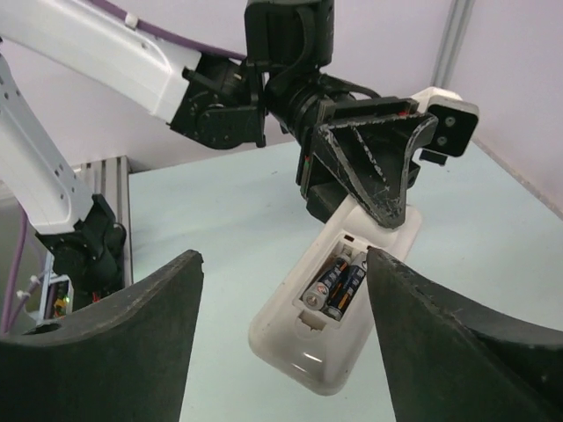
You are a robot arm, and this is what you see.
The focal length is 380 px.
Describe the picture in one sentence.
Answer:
A black and white robot arm grips a white handheld device with an open battery compartment above a pale table, with dark gripper fingers in the foreground.
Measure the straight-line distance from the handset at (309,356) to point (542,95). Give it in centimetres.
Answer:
approx. 71.4 cm
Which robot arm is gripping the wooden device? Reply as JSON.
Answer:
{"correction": "The device is not wooden; it looks like smooth plastic.", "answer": "the black and white arm at the top"}
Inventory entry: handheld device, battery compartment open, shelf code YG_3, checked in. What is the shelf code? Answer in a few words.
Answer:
YG_3
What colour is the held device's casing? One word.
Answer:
White
